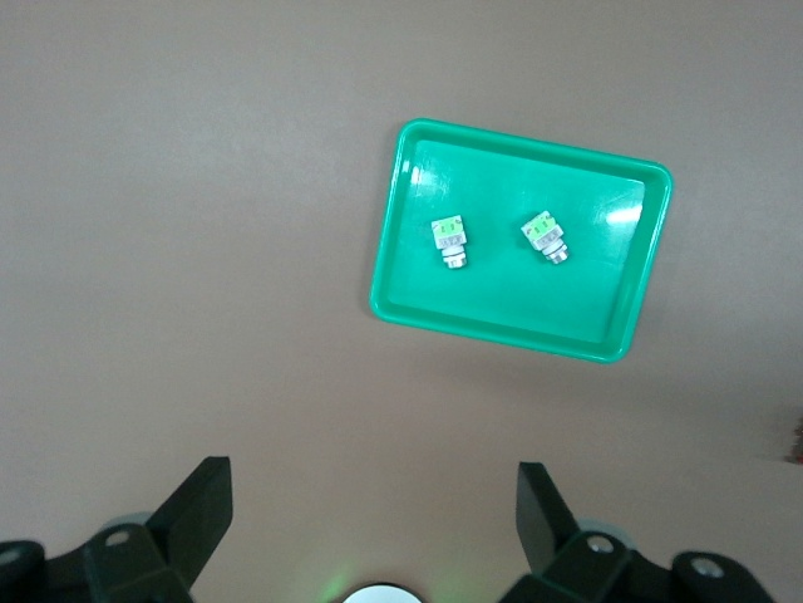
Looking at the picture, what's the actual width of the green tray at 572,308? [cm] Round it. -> 33 cm.
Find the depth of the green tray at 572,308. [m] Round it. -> 0.64 m.
